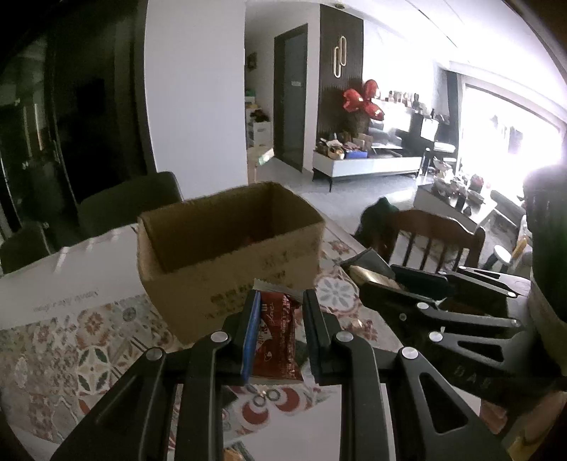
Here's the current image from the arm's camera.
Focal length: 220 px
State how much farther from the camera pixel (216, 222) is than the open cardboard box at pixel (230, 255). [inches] 5.2 inches
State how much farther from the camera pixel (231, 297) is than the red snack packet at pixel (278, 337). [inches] 6.0 inches
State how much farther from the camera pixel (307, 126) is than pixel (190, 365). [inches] 93.2 inches
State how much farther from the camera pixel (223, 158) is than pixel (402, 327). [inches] 47.4 inches
